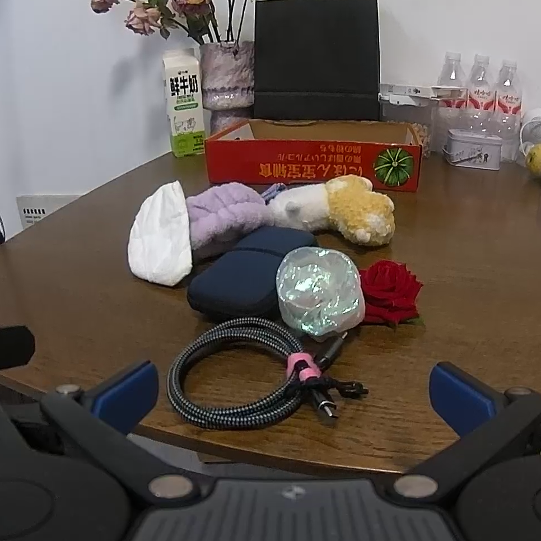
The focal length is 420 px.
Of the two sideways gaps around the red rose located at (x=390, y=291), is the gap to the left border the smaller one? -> No.
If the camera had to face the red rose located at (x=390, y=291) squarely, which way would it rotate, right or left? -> Right.
